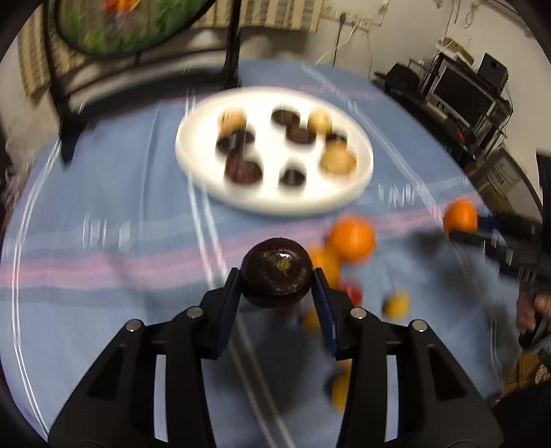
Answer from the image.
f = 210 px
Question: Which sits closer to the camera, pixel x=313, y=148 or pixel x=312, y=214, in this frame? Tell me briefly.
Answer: Pixel x=312, y=214.

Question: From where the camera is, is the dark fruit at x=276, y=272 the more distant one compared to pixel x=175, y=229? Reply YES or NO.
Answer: NO

